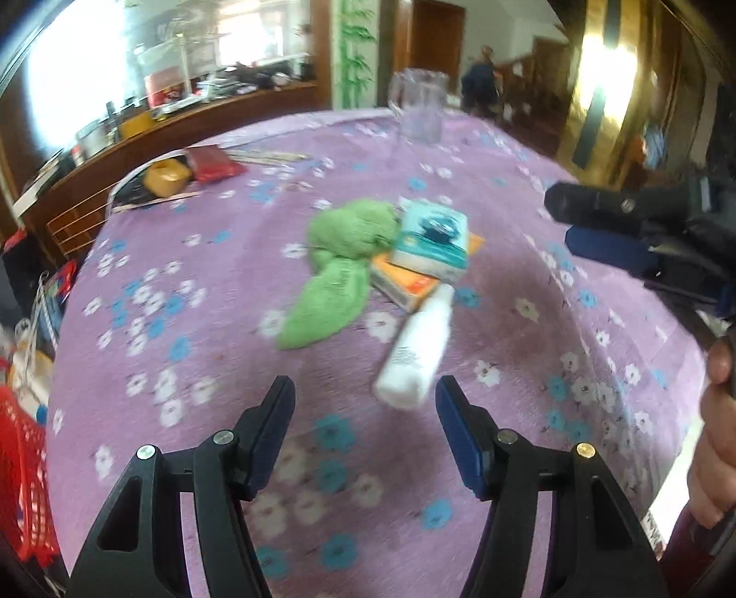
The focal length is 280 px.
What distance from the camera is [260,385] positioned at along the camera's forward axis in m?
0.175

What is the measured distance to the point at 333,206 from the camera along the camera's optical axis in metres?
0.309

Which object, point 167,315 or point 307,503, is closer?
point 307,503

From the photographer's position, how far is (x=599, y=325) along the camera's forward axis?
0.207 metres

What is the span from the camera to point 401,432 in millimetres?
159

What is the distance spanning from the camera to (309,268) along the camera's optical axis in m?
0.244

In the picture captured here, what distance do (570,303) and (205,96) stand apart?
0.933 m

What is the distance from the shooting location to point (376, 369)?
0.609ft

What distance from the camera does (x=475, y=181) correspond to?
1.215 feet

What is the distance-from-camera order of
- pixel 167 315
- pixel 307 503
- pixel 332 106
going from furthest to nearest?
pixel 332 106 → pixel 167 315 → pixel 307 503

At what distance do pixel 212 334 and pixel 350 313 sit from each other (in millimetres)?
111

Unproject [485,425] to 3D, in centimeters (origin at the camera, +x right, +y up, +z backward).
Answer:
(3.7, -3.7, -7.8)

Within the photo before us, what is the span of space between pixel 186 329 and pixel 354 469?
0.170 m

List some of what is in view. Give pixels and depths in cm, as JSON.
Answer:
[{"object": "orange box", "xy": [405, 285], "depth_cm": 20.0}]

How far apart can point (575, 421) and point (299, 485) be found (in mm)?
194

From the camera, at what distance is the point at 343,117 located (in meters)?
0.556

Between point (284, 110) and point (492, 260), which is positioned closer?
point (492, 260)

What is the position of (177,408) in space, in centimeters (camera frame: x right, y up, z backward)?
(-13.3, -7.1, -15.8)
